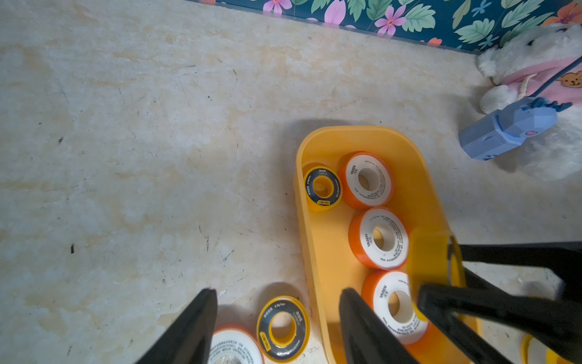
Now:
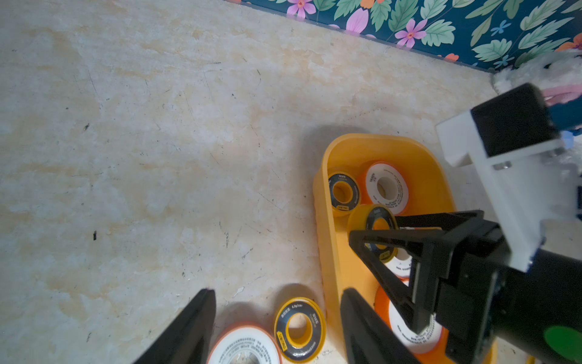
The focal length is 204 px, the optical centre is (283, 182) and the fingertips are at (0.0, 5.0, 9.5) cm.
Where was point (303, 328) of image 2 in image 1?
[288, 327]
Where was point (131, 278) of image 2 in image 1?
[111, 288]
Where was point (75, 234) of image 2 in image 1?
[52, 249]
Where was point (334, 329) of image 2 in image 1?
[317, 326]
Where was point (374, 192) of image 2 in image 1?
[355, 185]
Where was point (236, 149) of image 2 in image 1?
[214, 152]
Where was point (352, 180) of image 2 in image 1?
[332, 174]
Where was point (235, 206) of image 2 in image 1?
[214, 209]
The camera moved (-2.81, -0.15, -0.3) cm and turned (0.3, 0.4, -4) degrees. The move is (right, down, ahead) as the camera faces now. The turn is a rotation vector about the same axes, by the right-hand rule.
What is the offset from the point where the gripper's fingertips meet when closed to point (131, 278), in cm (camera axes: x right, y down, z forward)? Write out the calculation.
In image 1: (111, 288)
Lens distortion: small
Corrected for the turn = (111, 288) rotated by (-0.3, -0.4, 4) degrees = (101, 278)
Disparity in x = 101 - 131 = -30 px
Pixels from centre = 101 - 283 = -182 px
Depth = (focal length * move right - pixels from centre * move ahead) / disparity = (204 * (-2.81) - (-182) * (-0.3)) / (-30) = (-573.24 - 54.6) / (-30) = -627.84 / (-30) = 20.9 cm
Right of the camera: about -15.6 cm
Down from the camera: about 9.2 cm
From the fingertips = (right, down, depth) - fingertips = (-15.6, 9.2, 20.9) - (0.0, 5.0, 9.5) = (-15.6, 4.2, 11.4) cm
Between the fingers? no
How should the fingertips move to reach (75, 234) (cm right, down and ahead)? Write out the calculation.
In image 1: (52, 249)
Lens distortion: small
Corrected for the turn = (52, 249) rotated by (-0.3, -0.4, 4) degrees = (44, 234)
Disparity in x = 44 - 75 = -31 px
Pixels from centre = 44 - 283 = -239 px
Depth = (focal length * move right - pixels from centre * move ahead) / disparity = (204 * (-2.81) - (-239) * (-0.3)) / (-31) = (-573.24 - 71.7) / (-31) = -644.94 / (-31) = 20.8 cm
Right of the camera: about -21.4 cm
Down from the camera: about 5.1 cm
From the fingertips = (right, down, depth) - fingertips = (-21.4, 5.1, 20.8) - (0.0, 5.0, 9.5) = (-21.4, 0.1, 11.3) cm
Between the fingers? no
